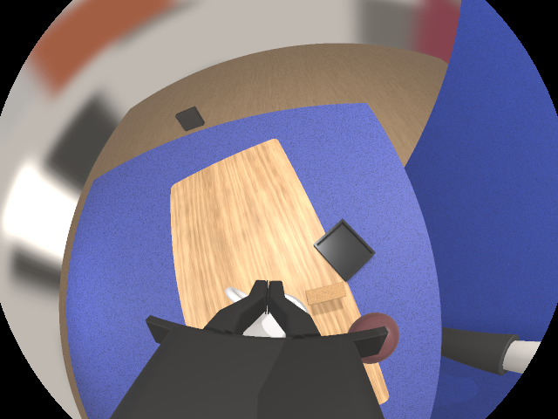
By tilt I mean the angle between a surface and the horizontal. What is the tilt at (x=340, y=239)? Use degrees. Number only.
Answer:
0
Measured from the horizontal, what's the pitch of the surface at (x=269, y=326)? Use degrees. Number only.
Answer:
1
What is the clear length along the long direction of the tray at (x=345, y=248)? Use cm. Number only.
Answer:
6.4
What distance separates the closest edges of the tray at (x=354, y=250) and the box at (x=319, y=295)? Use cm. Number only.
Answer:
1.1
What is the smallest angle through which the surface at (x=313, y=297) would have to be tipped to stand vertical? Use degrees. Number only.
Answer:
90
